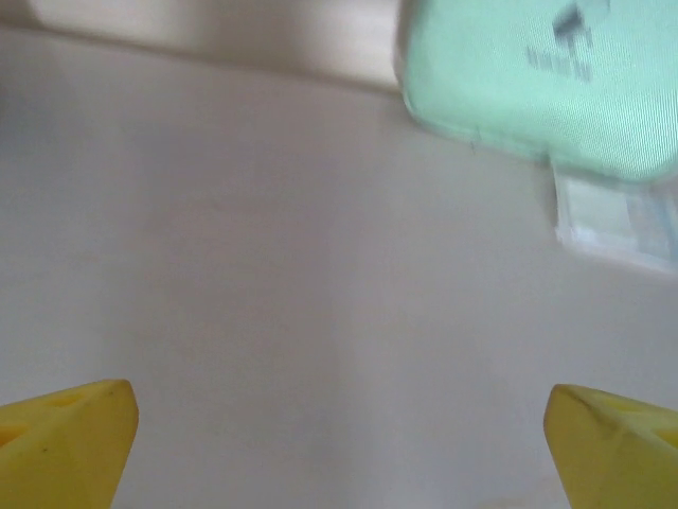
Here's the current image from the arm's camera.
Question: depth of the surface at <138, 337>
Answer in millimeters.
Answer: Roughly 247 millimeters.

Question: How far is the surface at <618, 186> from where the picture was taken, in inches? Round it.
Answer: The surface at <618, 186> sits about 15 inches away.

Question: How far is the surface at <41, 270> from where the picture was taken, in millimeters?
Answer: It's 274 millimeters away.

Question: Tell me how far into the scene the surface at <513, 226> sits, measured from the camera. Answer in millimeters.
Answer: Close to 337 millimeters.

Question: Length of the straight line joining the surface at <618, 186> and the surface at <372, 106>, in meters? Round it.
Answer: Best guess: 0.25 meters.

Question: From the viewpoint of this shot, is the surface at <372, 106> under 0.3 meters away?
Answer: No.

